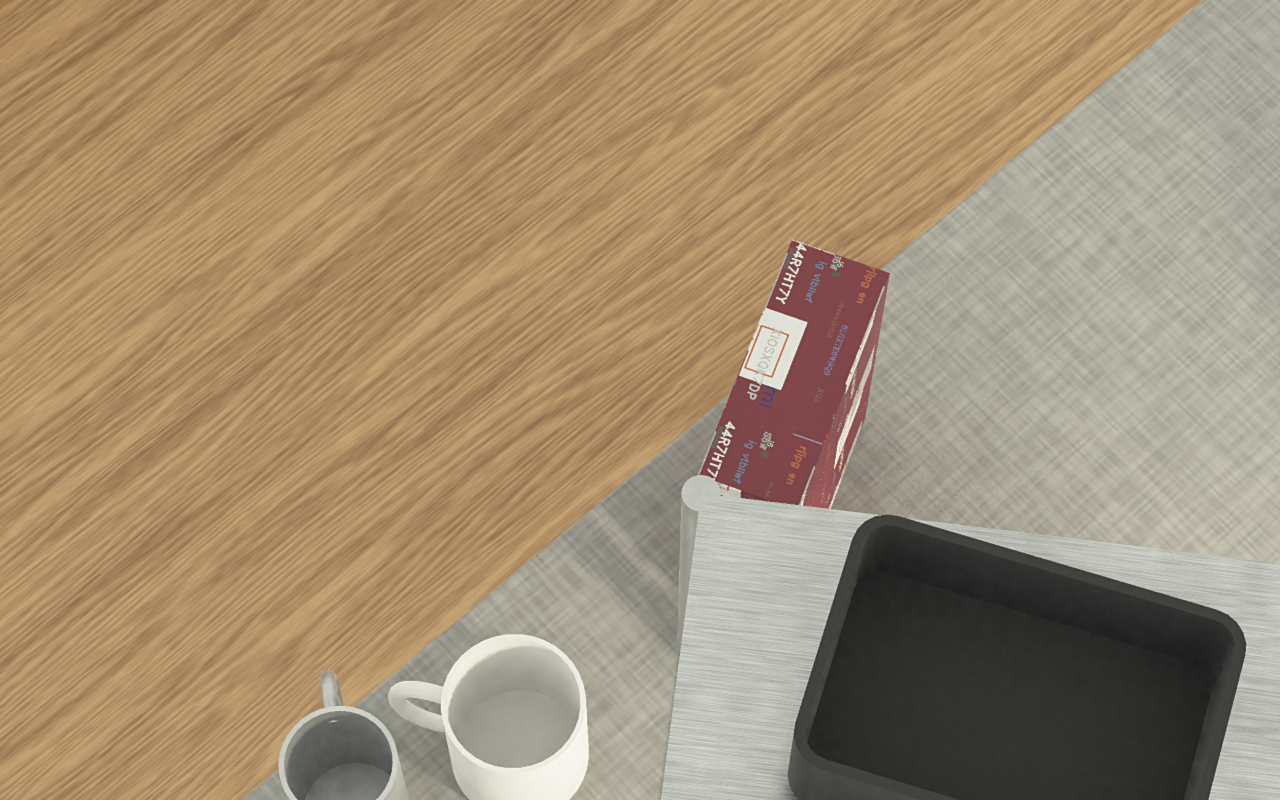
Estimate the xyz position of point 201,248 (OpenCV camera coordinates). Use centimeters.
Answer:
(-40.9, -14.1, 296.9)

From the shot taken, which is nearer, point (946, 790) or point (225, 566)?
point (946, 790)

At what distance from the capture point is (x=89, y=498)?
9.430ft

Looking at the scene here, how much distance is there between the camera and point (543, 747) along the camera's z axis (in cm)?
193.9

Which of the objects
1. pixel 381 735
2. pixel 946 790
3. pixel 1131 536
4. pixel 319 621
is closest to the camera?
pixel 946 790

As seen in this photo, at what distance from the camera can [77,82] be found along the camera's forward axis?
3.04 metres

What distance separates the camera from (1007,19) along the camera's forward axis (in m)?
3.06

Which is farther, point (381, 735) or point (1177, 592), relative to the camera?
point (381, 735)

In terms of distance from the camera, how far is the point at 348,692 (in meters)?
2.80

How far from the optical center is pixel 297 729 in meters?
1.83

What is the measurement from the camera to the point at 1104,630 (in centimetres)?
167.7

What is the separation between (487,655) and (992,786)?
0.36m

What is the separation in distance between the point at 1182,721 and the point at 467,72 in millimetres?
1522

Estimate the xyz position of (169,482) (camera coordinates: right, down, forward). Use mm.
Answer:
(-426, 75, 2880)

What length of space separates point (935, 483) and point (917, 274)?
5.72 inches

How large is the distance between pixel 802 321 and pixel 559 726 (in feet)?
1.02

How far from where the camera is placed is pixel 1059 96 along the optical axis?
3030 mm
